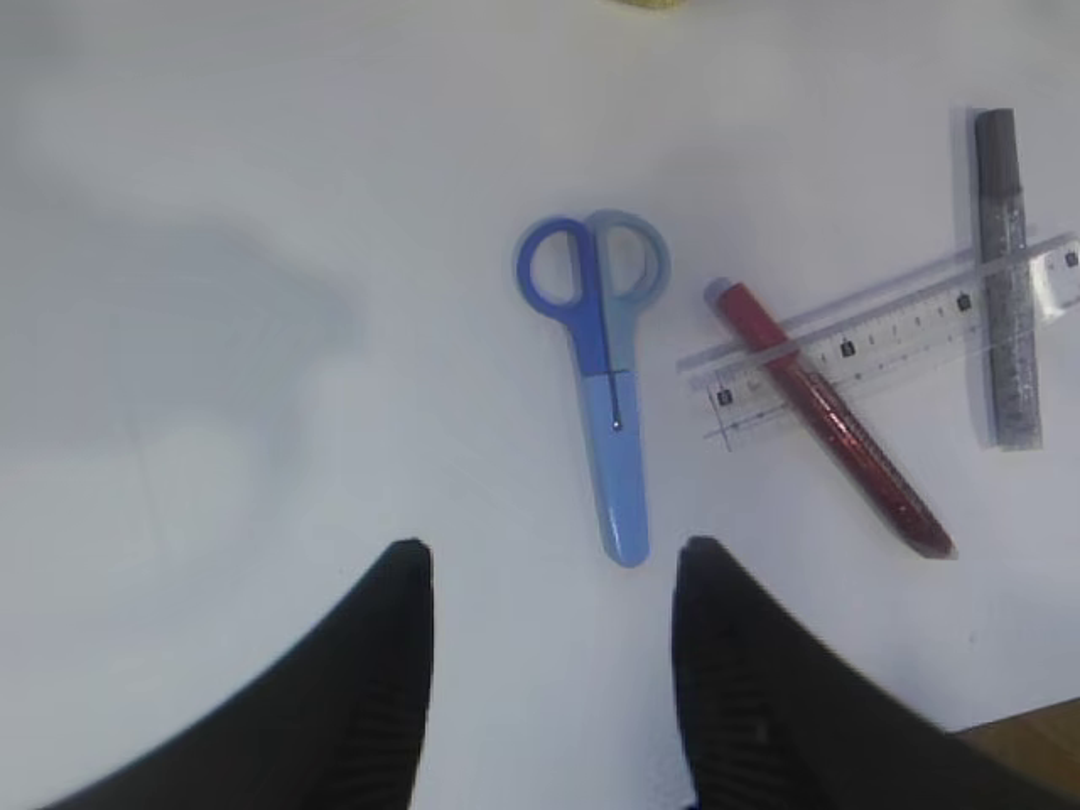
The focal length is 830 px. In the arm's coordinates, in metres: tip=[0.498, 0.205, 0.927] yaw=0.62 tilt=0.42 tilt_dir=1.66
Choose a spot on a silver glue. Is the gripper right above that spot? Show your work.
Silver glue: pixel (1008, 279)
Where the gripper would land: (444, 467)
Offset right in the image ≈ 0.209 m
Offset up in the image ≈ 0.068 m
Image right, in the arm's axes = (cos(yaw), sin(yaw)) = (cos(0.62), sin(0.62)) = (0.814, 0.581)
Image up, in the arm's axes = (-sin(yaw), cos(yaw)) = (-0.581, 0.814)
Move = offset right * image right + offset up * image up = 0.209 * (0.814, 0.581) + 0.068 * (-0.581, 0.814) = (0.131, 0.177) m
Target = tip + move = (0.498, 0.205) + (0.131, 0.177) = (0.629, 0.382) m
Length of the move = sqrt(0.131^2 + 0.177^2) = 0.220 m
Lined up (within 0.02 m)? 0.220 >= 0.02, so no
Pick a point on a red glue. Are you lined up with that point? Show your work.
Red glue: pixel (827, 424)
Where the gripper would land: (444, 467)
Offset right in the image ≈ 0.135 m
Offset up in the image ≈ 0.014 m
Image right, in the arm's axes = (cos(yaw), sin(yaw)) = (cos(0.62), sin(0.62)) = (0.814, 0.581)
Image up, in the arm's axes = (-sin(yaw), cos(yaw)) = (-0.581, 0.814)
Move = offset right * image right + offset up * image up = 0.135 * (0.814, 0.581) + 0.014 * (-0.581, 0.814) = (0.102, 0.090) m
Target = tip + move = (0.498, 0.205) + (0.102, 0.090) = (0.600, 0.295) m
Length of the move = sqrt(0.102^2 + 0.090^2) = 0.136 m
Lined up (within 0.02 m)? 0.136 >= 0.02, so no
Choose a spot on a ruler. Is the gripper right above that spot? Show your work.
Ruler: pixel (895, 338)
Where the gripper would land: (444, 467)
Offset right in the image ≈ 0.162 m
Offset up in the image ≈ 0.046 m
Image right, in the arm's axes = (cos(yaw), sin(yaw)) = (cos(0.62), sin(0.62)) = (0.814, 0.581)
Image up, in the arm's axes = (-sin(yaw), cos(yaw)) = (-0.581, 0.814)
Move = offset right * image right + offset up * image up = 0.162 * (0.814, 0.581) + 0.046 * (-0.581, 0.814) = (0.105, 0.132) m
Target = tip + move = (0.498, 0.205) + (0.105, 0.132) = (0.603, 0.337) m
Length of the move = sqrt(0.105^2 + 0.132^2) = 0.169 m
Lined up (within 0.02 m)? 0.169 >= 0.02, so no
